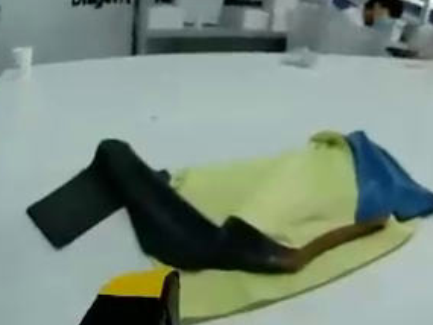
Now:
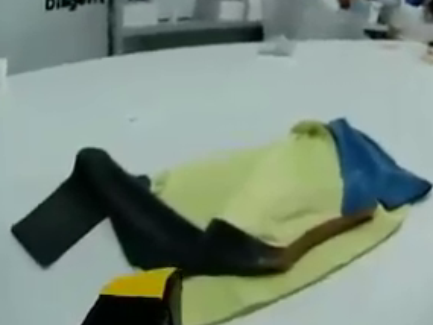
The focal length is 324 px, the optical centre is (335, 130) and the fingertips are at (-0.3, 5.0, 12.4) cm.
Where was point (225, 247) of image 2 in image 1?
[239, 244]
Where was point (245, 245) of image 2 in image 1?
[259, 243]
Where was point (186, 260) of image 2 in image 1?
[198, 253]
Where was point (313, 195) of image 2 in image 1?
[328, 203]
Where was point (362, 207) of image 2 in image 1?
[375, 216]
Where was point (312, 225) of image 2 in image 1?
[325, 230]
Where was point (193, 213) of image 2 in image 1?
[210, 210]
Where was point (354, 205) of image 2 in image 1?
[368, 214]
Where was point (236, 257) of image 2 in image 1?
[248, 254]
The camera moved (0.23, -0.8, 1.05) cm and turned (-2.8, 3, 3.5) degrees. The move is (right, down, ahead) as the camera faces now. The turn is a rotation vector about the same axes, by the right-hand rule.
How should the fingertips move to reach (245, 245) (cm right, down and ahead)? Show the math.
Match in image 1: (259, 243)
Lens distortion: large, but it mostly cancels out here
Corrected for the turn = (259, 243) rotated by (2.8, -3, -3.5) degrees = (249, 232)
Disparity in y = 232 − 245 = -13 px
Pixels from centre = 232 − 130 = 102 px
Depth = (focal length × move down − pixels from centre × move ahead) / disparity = (324 × (-0.8) − 102 × 1.05) / (-13) = (-259.2 − 107.1) / (-13) = -366.3 / (-13) = 28.2 cm
Right of the camera ≈ -8.5 cm
Down from the camera ≈ 10.8 cm
From the fingertips = (right, down, depth) − fingertips = (-8.5, 10.8, 28.2) − (-0.3, 5.0, 12.4) = (-8.2, 5.8, 15.8) cm
Between the fingers? no
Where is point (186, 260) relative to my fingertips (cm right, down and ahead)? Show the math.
Match in image 1: (198, 253)
Lens distortion: too large to triangulate
Estimated depth ≈ 24.6 cm
Right of the camera ≈ -13.2 cm
Down from the camera ≈ 11.4 cm
From the fingertips = (right, down, depth) − fingertips = (-13.2, 11.4, 24.6) − (-0.3, 5.0, 12.4) = (-12.9, 6.4, 12.2) cm
Between the fingers? no
